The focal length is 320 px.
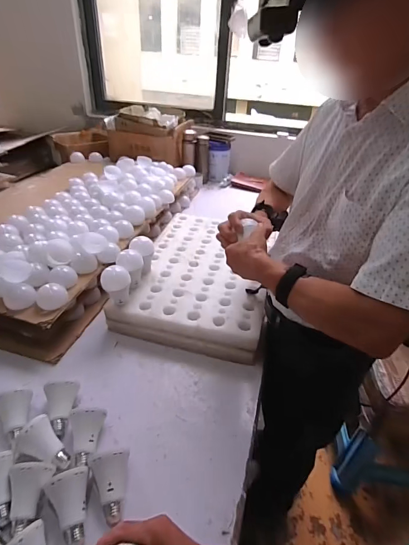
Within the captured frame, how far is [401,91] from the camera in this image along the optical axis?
0.443 meters

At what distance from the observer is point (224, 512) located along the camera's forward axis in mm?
487

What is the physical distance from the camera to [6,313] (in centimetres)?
69.7

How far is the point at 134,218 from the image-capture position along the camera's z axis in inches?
40.37

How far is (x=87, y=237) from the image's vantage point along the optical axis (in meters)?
0.863

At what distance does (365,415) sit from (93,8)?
7.136ft

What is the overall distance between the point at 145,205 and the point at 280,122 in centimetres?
154.0

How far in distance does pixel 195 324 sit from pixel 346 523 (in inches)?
37.72

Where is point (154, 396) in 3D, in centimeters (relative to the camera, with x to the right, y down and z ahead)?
(-10.1, 25.0, 64.7)

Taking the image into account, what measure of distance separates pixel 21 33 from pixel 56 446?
2179 millimetres

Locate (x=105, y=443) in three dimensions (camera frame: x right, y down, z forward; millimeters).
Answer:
(-176, 303, 566)

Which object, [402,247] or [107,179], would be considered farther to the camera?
[107,179]

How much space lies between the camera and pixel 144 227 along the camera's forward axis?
1047mm

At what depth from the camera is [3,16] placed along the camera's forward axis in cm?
172.0

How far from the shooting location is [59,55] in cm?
184.4

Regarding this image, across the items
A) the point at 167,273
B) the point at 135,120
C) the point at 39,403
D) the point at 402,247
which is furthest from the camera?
the point at 135,120

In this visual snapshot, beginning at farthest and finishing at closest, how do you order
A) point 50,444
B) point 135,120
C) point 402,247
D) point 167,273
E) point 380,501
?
point 135,120, point 380,501, point 167,273, point 50,444, point 402,247

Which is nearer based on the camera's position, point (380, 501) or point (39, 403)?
point (39, 403)

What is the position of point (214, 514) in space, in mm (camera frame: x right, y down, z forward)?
(16, 366, 485)

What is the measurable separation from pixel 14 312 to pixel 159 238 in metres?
0.465

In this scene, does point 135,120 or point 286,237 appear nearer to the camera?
point 286,237

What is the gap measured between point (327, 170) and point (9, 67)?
2.099 metres

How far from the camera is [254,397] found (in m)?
0.651
